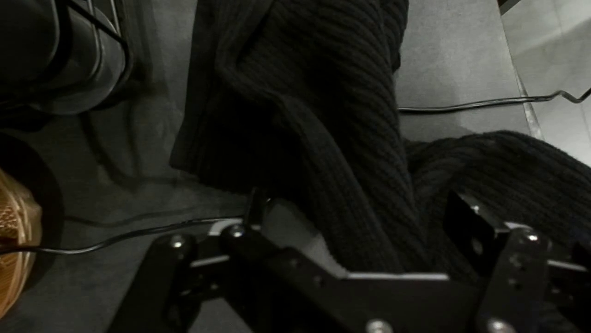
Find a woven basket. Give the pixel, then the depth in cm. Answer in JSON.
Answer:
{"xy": [21, 218], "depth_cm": 25.2}

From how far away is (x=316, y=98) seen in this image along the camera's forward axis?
0.184 metres

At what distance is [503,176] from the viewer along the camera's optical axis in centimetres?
19.1

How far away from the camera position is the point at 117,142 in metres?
0.300

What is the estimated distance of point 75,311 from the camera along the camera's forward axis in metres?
0.307

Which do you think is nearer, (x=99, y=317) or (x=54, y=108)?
(x=54, y=108)

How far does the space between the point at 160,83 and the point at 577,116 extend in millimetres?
1330

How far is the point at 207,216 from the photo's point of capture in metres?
0.292

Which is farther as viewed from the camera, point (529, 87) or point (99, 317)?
point (529, 87)

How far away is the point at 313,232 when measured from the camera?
11.11 inches

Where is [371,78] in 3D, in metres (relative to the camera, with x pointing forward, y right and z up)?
(0.150, 0.033, 0.039)

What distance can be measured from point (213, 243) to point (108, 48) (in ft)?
0.616

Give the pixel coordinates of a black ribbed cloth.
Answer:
[322, 116]

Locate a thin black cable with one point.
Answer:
(138, 231)

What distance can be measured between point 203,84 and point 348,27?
152mm

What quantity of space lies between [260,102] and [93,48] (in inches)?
4.78

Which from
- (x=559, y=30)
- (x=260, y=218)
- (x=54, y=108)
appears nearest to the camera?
(x=260, y=218)

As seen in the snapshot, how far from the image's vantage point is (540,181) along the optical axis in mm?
193

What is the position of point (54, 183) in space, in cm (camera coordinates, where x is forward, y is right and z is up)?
(30.8, -21.9, -1.6)

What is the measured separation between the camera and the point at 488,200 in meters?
0.192
